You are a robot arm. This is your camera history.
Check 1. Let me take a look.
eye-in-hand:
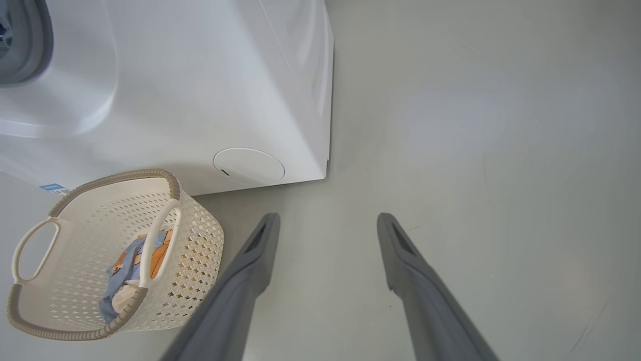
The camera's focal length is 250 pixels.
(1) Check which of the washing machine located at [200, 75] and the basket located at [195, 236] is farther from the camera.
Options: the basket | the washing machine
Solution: the basket
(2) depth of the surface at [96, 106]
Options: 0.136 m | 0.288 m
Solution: 0.288 m
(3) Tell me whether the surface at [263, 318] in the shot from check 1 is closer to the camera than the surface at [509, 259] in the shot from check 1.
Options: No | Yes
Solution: No
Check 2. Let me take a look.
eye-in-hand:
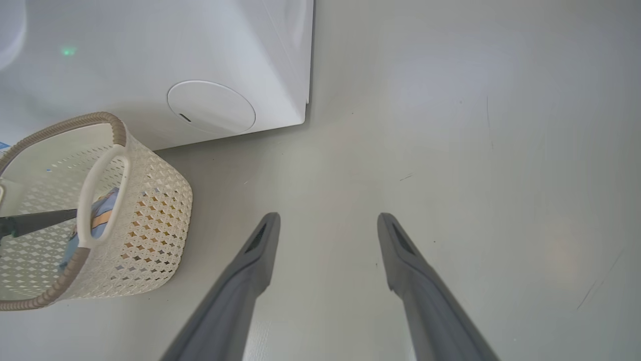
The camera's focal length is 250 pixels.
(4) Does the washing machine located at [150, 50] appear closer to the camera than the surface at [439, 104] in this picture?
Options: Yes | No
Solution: Yes
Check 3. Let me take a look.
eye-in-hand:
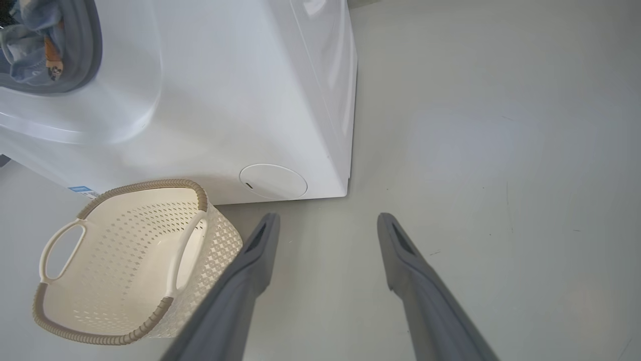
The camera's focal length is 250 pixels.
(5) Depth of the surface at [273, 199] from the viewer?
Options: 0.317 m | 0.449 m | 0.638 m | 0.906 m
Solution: 0.449 m
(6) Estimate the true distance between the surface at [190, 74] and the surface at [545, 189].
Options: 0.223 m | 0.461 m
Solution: 0.461 m
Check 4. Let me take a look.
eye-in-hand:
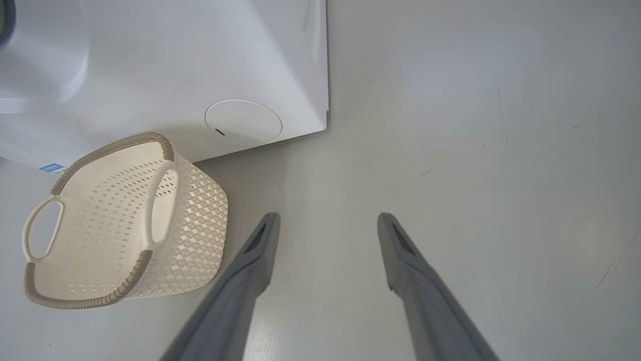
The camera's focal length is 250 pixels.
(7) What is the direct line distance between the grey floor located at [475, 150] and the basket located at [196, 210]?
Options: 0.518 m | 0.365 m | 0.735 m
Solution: 0.365 m
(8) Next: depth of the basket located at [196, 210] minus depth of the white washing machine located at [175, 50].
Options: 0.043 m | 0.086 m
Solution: 0.086 m
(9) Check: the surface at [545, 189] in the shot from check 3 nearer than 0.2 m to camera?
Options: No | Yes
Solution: No
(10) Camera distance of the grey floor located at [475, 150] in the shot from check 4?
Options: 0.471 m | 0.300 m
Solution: 0.300 m
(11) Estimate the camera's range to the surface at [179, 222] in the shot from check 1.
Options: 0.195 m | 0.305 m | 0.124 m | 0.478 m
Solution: 0.305 m
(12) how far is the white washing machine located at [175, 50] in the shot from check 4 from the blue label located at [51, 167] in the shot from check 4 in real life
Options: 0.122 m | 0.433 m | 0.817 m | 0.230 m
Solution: 0.433 m
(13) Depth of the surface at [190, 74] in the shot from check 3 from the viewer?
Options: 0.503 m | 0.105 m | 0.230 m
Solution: 0.230 m
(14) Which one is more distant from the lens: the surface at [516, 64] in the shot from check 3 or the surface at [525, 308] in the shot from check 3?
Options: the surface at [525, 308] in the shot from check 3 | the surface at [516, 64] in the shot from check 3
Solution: the surface at [516, 64] in the shot from check 3
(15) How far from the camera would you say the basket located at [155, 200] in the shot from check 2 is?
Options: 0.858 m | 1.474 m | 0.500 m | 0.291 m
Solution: 0.291 m
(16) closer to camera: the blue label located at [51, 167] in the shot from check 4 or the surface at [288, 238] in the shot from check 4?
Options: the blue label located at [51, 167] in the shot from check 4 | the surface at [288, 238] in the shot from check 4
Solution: the surface at [288, 238] in the shot from check 4
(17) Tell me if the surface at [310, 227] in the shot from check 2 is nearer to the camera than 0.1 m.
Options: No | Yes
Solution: No
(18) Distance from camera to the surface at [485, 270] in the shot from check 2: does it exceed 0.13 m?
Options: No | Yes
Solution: Yes
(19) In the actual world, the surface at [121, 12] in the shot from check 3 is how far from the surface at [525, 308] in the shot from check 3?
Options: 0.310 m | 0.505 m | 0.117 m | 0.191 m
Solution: 0.505 m
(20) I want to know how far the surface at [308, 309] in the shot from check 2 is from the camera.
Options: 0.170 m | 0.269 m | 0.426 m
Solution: 0.269 m
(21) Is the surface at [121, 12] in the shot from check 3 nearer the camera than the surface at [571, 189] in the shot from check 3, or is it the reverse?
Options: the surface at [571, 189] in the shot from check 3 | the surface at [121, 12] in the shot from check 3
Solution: the surface at [121, 12] in the shot from check 3
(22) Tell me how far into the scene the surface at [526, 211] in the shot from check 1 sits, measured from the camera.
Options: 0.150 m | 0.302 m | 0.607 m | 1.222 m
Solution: 0.302 m
